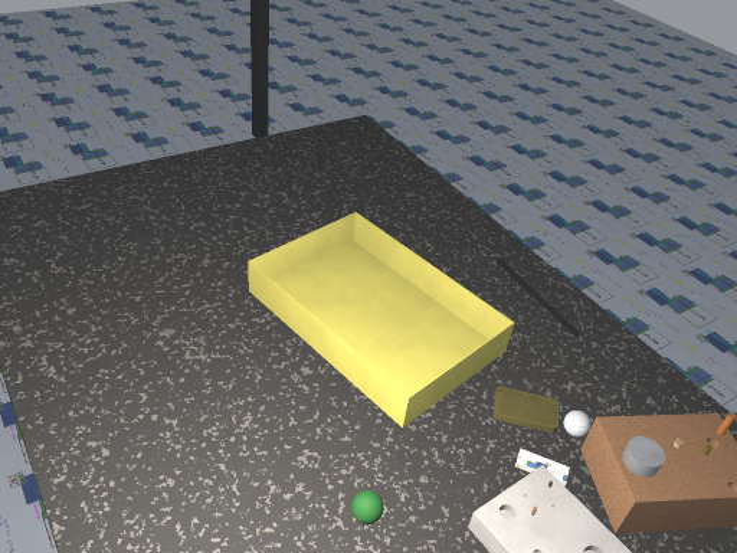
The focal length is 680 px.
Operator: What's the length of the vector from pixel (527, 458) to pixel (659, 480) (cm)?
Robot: approx. 18 centimeters
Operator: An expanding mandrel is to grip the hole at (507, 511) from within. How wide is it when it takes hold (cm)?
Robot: approx. 2 centimeters
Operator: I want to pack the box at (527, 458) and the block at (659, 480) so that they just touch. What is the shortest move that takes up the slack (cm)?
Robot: approx. 3 centimeters
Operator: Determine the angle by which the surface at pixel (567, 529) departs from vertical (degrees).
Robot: approx. 90 deg
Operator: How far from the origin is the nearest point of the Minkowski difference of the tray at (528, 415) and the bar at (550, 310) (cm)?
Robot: approx. 17 centimeters
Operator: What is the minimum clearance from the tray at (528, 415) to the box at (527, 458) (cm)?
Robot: approx. 5 centimeters
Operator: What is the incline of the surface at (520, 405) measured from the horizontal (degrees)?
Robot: approx. 0 deg
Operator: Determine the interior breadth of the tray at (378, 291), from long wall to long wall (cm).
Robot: approx. 25 centimeters
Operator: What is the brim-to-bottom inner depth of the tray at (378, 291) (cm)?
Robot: approx. 7 centimeters
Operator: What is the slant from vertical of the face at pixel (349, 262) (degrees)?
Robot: approx. 90 deg
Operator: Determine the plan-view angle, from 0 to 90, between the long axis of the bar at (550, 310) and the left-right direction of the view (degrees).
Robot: approx. 60 deg
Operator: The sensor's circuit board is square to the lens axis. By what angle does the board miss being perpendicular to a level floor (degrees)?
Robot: approx. 40 deg
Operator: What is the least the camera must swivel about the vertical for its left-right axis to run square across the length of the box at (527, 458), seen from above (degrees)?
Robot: approx. 72 deg
